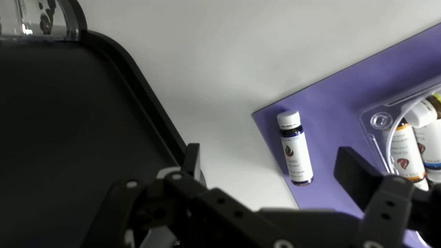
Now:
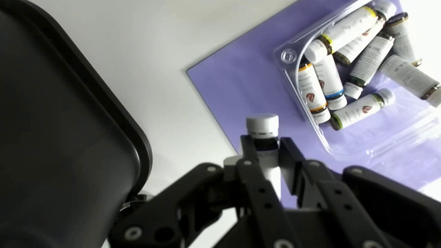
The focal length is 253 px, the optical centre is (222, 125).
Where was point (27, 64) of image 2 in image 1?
[100, 105]
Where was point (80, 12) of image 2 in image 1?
[154, 49]
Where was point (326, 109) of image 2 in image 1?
[423, 179]
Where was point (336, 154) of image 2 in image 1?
hidden
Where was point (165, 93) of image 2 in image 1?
[227, 135]
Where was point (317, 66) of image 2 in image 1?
[418, 129]
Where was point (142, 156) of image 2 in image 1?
hidden
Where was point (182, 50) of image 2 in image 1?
[250, 92]
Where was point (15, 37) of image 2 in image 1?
[94, 77]
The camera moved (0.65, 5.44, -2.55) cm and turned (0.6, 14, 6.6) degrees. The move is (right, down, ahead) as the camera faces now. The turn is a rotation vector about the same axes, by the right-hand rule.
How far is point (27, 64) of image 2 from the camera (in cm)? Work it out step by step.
Same point in image 1: (100, 105)
Lens distortion: small
Corrected for the turn = (100, 105) rotated by (-0.6, -14, -6.6) degrees = (10, 125)
Parallax in y = 125 − 64 = 61 px
Pixels from centre = 125 − 125 = 0 px
Depth = (focal length × move down − pixels from centre × move ahead) ÷ parallax = (253 × 5.44 − 0 × (-2.55)) ÷ 61 = (1376.32 − 0) ÷ 61 = 1376.32 ÷ 61 = 22.6 cm
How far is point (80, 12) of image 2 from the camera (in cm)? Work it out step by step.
Same point in image 1: (154, 49)
Lens distortion: small
Corrected for the turn = (154, 49) rotated by (-0.6, -14, -6.6) degrees = (72, 57)
Parallax in y = 57 − 12 = 45 px
Pixels from centre = 57 − 125 = -68 px
Depth = (focal length × move down − pixels from centre × move ahead) ÷ parallax = (253 × 5.44 − (-68) × (-2.55)) ÷ 45 = (1376.32 − 173.4) ÷ 45 = 1202.92 ÷ 45 = 26.7 cm
